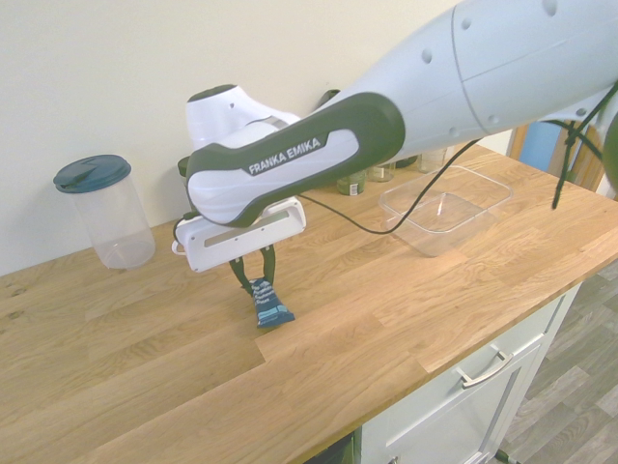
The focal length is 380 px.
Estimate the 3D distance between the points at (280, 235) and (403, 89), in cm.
36.4
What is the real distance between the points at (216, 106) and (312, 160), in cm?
19.0
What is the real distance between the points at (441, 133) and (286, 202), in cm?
31.0
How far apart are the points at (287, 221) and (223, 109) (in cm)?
21.3
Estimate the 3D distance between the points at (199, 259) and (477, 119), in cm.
42.2
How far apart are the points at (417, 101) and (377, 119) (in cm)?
3.5
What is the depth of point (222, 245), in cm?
58.2
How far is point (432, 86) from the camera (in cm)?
30.1
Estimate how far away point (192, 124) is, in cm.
49.3
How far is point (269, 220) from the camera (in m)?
0.607
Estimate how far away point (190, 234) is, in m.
0.550
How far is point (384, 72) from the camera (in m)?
0.311
